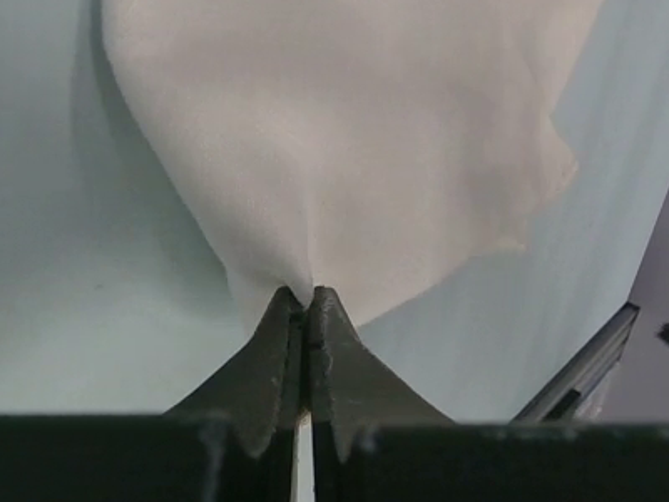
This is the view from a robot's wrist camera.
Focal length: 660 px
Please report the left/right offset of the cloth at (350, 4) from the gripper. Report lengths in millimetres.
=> 12 right
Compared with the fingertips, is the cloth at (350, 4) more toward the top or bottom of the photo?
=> Top.
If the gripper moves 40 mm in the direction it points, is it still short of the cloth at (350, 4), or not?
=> Yes.
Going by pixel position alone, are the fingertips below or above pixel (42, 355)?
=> Above.
